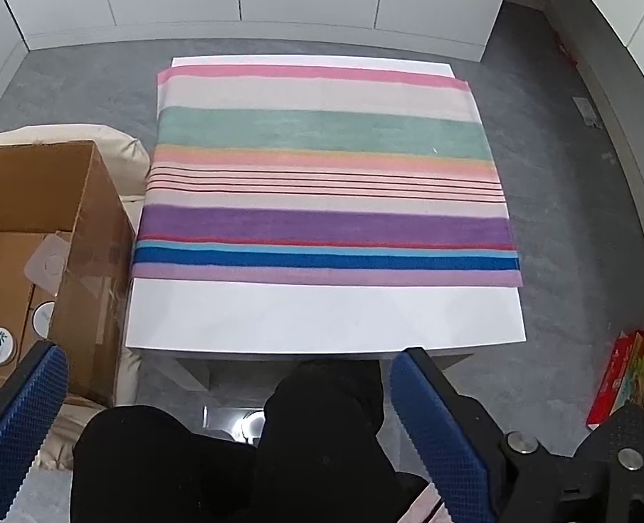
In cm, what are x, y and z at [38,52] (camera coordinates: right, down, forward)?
(-109.3, -84.1, 133.1)

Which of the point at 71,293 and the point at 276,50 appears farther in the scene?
the point at 276,50

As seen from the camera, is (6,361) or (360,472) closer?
(360,472)

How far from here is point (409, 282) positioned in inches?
23.40

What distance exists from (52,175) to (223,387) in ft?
2.097

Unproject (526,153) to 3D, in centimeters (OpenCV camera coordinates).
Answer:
(70.6, -34.1, 133.5)

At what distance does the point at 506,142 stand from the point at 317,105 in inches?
35.62

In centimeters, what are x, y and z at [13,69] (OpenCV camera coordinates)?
(-116.3, -74.8, 126.9)

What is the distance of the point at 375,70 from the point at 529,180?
0.783 m

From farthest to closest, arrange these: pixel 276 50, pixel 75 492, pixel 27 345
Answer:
pixel 276 50 > pixel 27 345 > pixel 75 492

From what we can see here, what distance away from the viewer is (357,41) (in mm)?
1445

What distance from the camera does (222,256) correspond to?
578 millimetres

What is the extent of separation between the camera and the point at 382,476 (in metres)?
0.394

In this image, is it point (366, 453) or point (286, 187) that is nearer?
point (366, 453)

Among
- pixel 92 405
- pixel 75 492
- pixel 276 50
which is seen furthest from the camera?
pixel 276 50

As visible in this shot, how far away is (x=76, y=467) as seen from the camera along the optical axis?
15.61 inches

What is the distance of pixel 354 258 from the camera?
1.969 ft

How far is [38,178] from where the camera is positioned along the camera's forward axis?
1.551 feet

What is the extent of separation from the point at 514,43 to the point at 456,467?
6.457 feet

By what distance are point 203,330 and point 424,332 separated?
0.287 metres

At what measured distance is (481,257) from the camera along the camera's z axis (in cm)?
62.3

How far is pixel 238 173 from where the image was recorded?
0.635 m

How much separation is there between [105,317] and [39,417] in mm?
441
